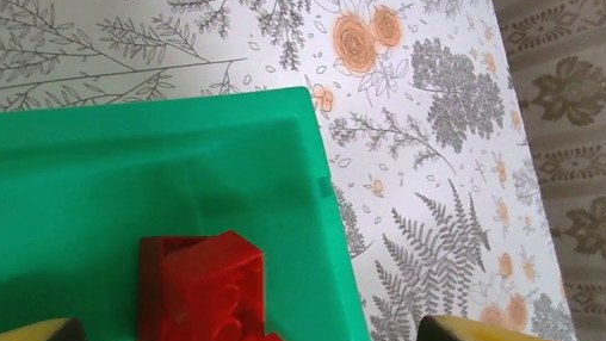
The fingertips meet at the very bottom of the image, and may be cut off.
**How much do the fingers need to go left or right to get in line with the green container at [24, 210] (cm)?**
Something like 8.2 cm to the left.

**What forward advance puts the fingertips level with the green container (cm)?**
Approx. 7.6 cm.

